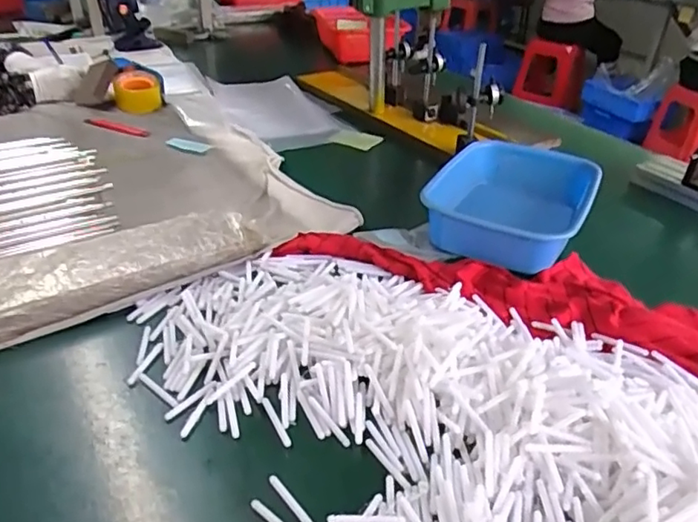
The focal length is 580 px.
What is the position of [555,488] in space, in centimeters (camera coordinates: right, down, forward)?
(16.4, 18.1, 46.4)

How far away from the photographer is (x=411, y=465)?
0.490m

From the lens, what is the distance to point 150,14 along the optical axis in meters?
1.638

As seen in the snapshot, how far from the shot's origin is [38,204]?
72.9 cm

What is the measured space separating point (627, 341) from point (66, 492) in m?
0.548

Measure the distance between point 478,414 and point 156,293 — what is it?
0.374 m

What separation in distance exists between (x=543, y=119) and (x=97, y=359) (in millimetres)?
882

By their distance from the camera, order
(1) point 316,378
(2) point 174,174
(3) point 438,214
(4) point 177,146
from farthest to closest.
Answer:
1. (4) point 177,146
2. (2) point 174,174
3. (3) point 438,214
4. (1) point 316,378

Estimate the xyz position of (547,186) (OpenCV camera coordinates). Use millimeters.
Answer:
(309, -116, 906)

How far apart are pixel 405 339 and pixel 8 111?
3.025 ft

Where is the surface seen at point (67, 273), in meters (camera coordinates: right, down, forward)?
(-0.305, 0.014, 0.632)

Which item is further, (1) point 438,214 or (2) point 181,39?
(2) point 181,39

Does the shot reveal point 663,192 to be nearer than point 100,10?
Yes

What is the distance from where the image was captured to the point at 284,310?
62.5cm

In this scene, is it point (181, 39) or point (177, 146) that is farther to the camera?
point (181, 39)

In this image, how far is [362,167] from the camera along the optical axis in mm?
1117

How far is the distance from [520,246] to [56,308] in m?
0.535

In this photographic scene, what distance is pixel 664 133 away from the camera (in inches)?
101.29

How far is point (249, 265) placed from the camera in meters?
0.715

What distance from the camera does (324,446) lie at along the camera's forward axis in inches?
19.94

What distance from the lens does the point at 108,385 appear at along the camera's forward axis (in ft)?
1.801

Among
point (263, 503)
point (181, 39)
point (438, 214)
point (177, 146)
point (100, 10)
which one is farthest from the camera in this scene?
point (181, 39)

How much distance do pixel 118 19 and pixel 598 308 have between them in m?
1.338
